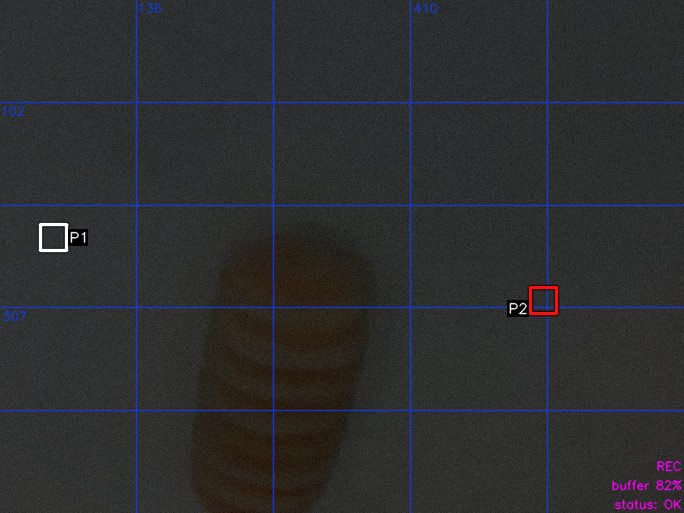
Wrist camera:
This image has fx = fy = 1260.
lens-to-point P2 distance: 0.52 metres
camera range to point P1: 0.52 metres
